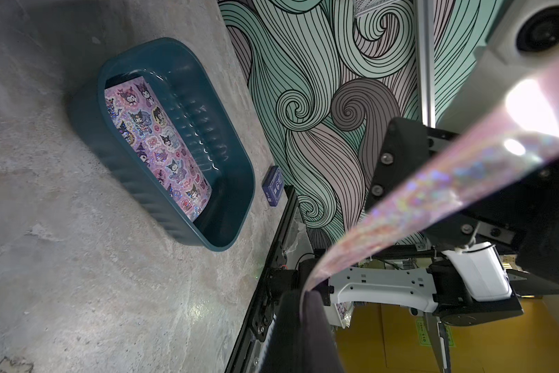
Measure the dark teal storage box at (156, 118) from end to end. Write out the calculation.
True size ≈ 24.5 cm
Endpoints: (108, 61), (243, 221)
Size in pixels = √((243 − 108)² + (221 − 61)²) = 209 px
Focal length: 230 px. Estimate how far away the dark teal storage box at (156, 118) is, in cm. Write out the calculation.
Distance from the camera = focal length × true size ÷ size in pixels = 230 × 24.5 ÷ 209 = 27.0 cm
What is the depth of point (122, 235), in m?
0.256
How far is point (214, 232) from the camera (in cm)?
34.7
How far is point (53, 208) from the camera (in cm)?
20.6
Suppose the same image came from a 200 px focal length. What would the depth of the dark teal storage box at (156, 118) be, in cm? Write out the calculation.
Distance from the camera = focal length × true size ÷ size in pixels = 200 × 24.5 ÷ 209 = 23.4 cm
